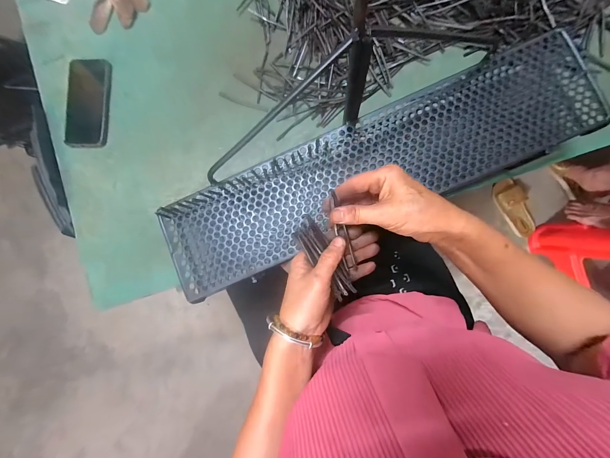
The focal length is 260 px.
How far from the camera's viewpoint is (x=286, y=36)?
0.462 meters

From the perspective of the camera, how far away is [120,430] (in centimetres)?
111.9

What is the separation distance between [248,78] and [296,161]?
0.221 meters

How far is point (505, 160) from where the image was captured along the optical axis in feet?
1.104

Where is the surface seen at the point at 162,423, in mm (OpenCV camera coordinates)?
(-606, 830, 1102)

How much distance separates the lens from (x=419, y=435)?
18.5 cm

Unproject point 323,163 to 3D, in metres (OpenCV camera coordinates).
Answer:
(0.025, -0.090, 0.357)

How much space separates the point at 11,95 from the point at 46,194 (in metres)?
0.955

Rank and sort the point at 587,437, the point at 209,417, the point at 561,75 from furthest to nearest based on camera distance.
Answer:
the point at 209,417 > the point at 561,75 > the point at 587,437

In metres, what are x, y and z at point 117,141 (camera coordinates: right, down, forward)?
(-0.347, -0.161, 0.478)

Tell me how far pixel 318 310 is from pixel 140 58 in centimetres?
54.2

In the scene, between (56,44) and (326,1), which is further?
(56,44)

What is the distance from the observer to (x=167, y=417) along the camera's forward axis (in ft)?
3.603

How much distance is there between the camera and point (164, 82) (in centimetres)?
46.1

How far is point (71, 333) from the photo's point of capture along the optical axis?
1091mm

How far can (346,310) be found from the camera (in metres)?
0.435

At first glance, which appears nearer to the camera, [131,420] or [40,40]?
[40,40]

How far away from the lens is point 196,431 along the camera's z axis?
3.589 feet

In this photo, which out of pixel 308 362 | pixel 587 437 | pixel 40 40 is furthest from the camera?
pixel 40 40

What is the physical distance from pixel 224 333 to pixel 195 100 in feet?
2.991

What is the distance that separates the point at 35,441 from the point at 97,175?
1377 millimetres

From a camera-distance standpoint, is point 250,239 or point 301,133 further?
point 301,133

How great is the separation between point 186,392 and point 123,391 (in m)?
0.285
